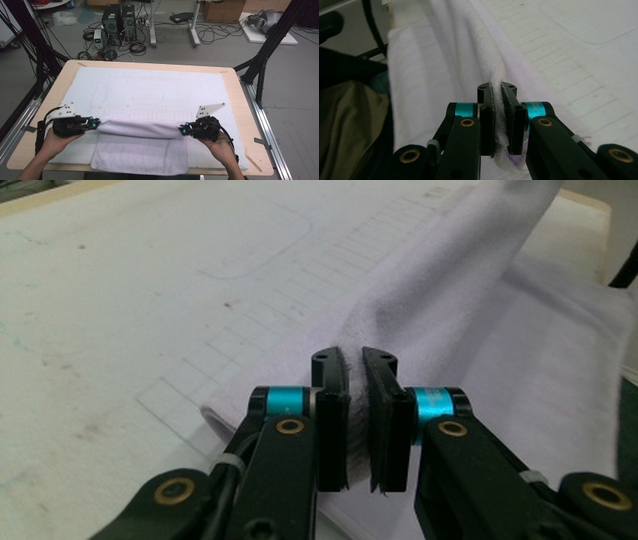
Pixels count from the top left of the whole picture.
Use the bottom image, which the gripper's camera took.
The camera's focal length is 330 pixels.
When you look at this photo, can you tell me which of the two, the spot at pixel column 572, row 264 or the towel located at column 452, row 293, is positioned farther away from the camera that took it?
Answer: the spot at pixel column 572, row 264
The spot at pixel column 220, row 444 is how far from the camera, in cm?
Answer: 18.7 centimeters
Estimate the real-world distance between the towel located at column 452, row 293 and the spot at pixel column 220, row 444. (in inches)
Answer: 6.2 inches
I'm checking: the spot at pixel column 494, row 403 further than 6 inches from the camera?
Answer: yep
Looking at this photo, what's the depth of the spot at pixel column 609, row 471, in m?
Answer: 0.203 meters
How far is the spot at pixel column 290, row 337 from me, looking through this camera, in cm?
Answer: 24.1 centimeters
